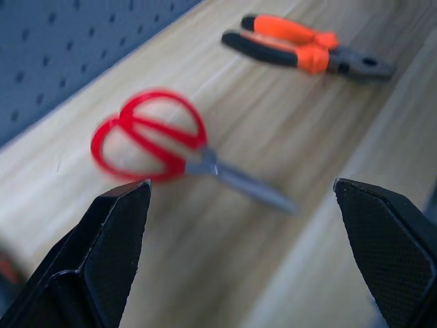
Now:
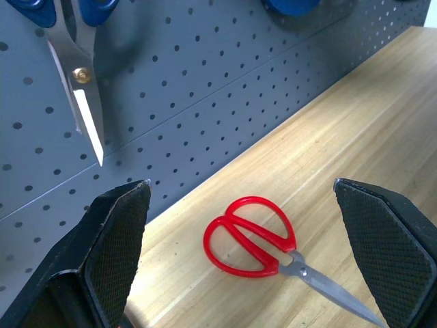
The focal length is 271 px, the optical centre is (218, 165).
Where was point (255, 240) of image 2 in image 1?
[159, 141]
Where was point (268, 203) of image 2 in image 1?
[175, 98]
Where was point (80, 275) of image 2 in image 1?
on the gripper
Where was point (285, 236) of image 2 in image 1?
[195, 132]
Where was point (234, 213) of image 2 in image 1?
[133, 112]
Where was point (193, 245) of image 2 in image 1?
[81, 154]
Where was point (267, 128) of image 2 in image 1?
[176, 12]
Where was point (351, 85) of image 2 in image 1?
out of view
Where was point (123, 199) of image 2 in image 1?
on the gripper
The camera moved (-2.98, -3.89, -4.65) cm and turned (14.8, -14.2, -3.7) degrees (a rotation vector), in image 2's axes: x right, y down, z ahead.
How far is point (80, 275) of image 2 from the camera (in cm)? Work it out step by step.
Same point in image 1: it moves with the camera, so can't triangulate
Depth by eye ≈ 5.7 cm
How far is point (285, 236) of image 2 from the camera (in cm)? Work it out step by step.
Same point in image 1: (195, 132)
Lens distortion: small
Corrected for the turn = (195, 132) rotated by (-14.8, 14.2, 3.7) degrees = (263, 204)
Disparity in y = 204 - 236 = -32 px
Pixels from centre = 204 - 165 = 39 px
Depth = (focal length * move down - pixels from centre * move ahead) / disparity = (271 * (-3.89) - 39 * (-4.65)) / (-32) = (-1054.19 - (-181.35)) / (-32) = -872.84 / (-32) = 27.3 cm
